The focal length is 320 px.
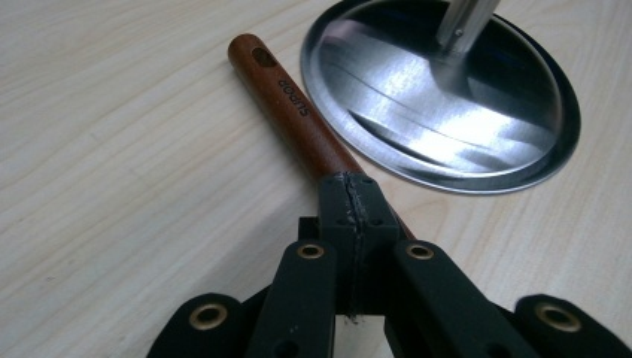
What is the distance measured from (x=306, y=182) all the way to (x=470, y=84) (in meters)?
0.099

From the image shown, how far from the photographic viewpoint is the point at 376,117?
14.9cm

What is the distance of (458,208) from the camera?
0.135m

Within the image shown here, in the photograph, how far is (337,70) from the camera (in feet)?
0.527

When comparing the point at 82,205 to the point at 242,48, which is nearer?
the point at 82,205

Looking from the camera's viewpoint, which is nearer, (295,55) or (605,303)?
(605,303)

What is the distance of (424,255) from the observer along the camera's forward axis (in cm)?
7.2

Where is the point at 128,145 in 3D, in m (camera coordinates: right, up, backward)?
(-0.078, 0.014, -0.134)

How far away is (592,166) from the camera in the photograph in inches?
6.05

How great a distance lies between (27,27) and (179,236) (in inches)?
5.69

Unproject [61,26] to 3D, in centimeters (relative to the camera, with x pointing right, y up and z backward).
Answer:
(-13.1, 7.9, -16.6)

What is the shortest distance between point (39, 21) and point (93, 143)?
0.090 metres

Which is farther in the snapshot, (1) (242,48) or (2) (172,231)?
(1) (242,48)

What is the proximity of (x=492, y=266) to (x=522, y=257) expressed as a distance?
1.4 cm

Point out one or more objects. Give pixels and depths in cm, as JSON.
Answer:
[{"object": "brown wooden handle", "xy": [291, 112], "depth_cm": 11.8}]

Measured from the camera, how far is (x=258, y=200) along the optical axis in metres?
0.128

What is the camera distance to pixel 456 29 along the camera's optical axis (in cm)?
14.9

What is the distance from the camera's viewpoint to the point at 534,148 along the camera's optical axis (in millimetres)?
151
